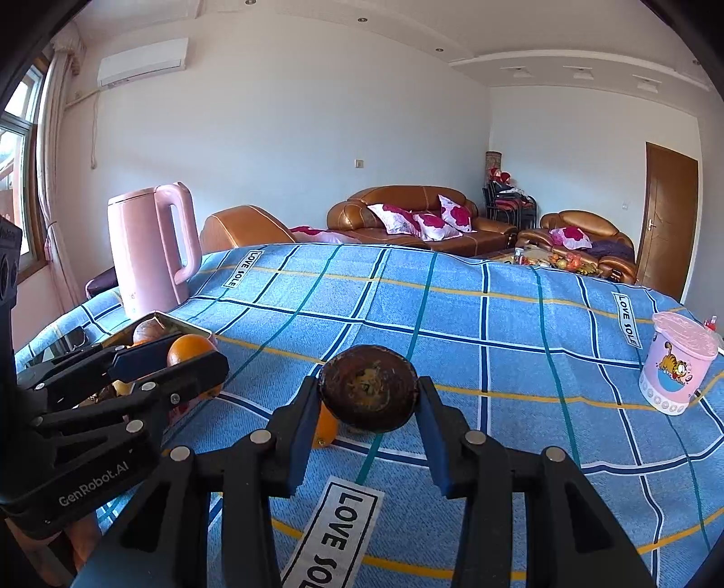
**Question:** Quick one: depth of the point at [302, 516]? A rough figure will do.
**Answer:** 130 millimeters.

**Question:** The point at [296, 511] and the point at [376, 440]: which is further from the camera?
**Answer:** The point at [376, 440].

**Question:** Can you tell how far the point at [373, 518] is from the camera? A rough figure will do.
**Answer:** 131 millimeters.

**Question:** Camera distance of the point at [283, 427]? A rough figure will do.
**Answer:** 82 millimeters.

